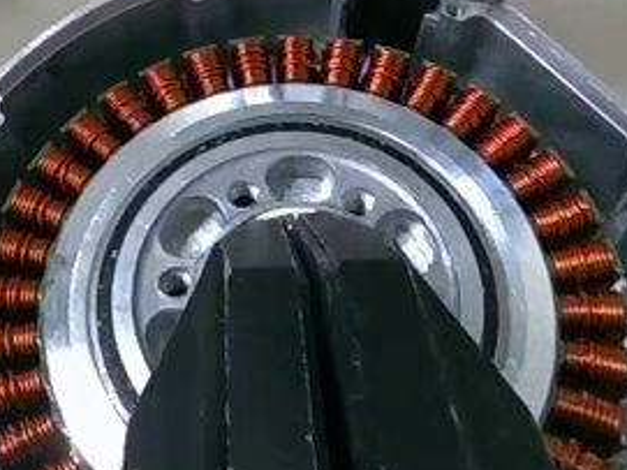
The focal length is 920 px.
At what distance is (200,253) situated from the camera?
4.50 inches

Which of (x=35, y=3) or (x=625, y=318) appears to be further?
(x=35, y=3)

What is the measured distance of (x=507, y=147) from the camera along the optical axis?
118 millimetres

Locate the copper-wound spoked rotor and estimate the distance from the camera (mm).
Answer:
[533,177], 116 mm

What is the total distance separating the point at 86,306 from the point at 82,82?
31mm

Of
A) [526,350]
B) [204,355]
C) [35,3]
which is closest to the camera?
[204,355]

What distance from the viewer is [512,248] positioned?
0.362 ft

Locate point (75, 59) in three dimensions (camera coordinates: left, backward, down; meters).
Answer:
(0.032, -0.118, -0.024)

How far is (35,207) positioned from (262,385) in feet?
0.18

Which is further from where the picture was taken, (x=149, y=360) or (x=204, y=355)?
(x=149, y=360)

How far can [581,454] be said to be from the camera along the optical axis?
107 mm

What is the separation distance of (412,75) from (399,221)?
23 millimetres

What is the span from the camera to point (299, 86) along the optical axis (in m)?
0.12

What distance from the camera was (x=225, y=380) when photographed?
0.07 metres

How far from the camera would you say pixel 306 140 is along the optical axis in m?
0.12

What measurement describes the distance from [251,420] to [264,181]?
1.97 inches

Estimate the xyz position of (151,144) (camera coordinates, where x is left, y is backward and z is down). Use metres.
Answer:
(0.021, -0.116, -0.012)

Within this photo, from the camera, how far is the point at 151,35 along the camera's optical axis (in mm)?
122
